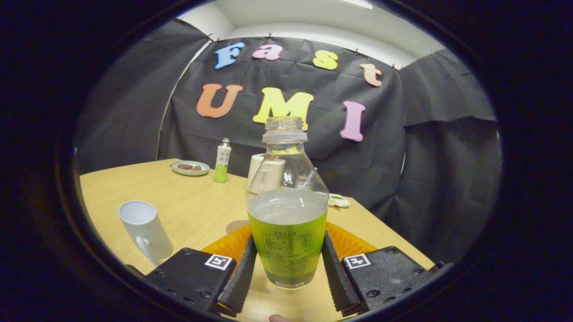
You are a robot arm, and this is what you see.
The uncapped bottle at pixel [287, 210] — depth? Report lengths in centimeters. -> 9.0 cm
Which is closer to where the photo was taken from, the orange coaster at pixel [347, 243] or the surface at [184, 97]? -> the orange coaster at pixel [347, 243]
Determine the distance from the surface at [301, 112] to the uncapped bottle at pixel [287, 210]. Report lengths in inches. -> 32.8 in
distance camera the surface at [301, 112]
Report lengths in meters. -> 0.821 m
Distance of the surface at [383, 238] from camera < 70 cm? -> yes
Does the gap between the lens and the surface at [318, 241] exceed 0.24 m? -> no
